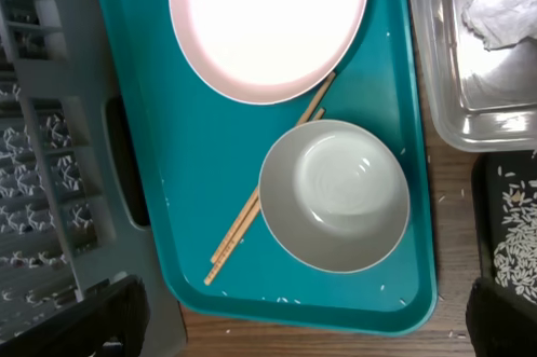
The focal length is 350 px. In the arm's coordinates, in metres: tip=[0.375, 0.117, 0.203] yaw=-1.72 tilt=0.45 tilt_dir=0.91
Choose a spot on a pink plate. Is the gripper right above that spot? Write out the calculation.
Pink plate: pixel (267, 27)
Where the gripper would land: (400, 169)
Error right in the image ≈ -0.126 m
Error up in the image ≈ 0.109 m
Image right, in the arm's axes = (cos(yaw), sin(yaw)) = (cos(-1.72), sin(-1.72)) = (-0.149, -0.989)
Image up, in the arm's axes = (-sin(yaw), cos(yaw)) = (0.989, -0.149)
Move = error right × image right + error up × image up = -0.126 × (-0.149, -0.989) + 0.109 × (0.989, -0.149) = (0.127, 0.108) m
Goal = tip + move = (0.375, 0.117) + (0.127, 0.108) = (0.502, 0.225) m
Distance to move = √(0.127² + 0.108²) = 0.167 m
Lined up (within 0.02 m)? 0.167 ≥ 0.02, so no
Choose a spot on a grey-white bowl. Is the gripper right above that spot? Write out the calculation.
Grey-white bowl: pixel (334, 194)
Where the gripper would land: (400, 169)
Error right in the image ≈ -0.059 m
Error up in the image ≈ -0.035 m
Image right, in the arm's axes = (cos(yaw), sin(yaw)) = (cos(-1.72), sin(-1.72)) = (-0.149, -0.989)
Image up, in the arm's axes = (-sin(yaw), cos(yaw)) = (0.989, -0.149)
Move = error right × image right + error up × image up = -0.059 × (-0.149, -0.989) + (-0.035) × (0.989, -0.149) = (-0.026, 0.064) m
Goal = tip + move = (0.375, 0.117) + (-0.026, 0.064) = (0.349, 0.181) m
Distance to move = √((-0.026)² + 0.064²) = 0.069 m
Lined up (within 0.02 m)? 0.069 ≥ 0.02, so no
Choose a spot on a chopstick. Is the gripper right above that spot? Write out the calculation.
Chopstick: pixel (250, 210)
Where the gripper would land: (400, 169)
Error right in the image ≈ -0.150 m
Error up in the image ≈ -0.064 m
Image right, in the arm's axes = (cos(yaw), sin(yaw)) = (cos(-1.72), sin(-1.72)) = (-0.149, -0.989)
Image up, in the arm's axes = (-sin(yaw), cos(yaw)) = (0.989, -0.149)
Move = error right × image right + error up × image up = -0.150 × (-0.149, -0.989) + (-0.064) × (0.989, -0.149) = (-0.041, 0.158) m
Goal = tip + move = (0.375, 0.117) + (-0.041, 0.158) = (0.334, 0.275) m
Distance to move = √((-0.041)² + 0.158²) = 0.163 m
Lined up (within 0.02 m)? 0.163 ≥ 0.02, so no
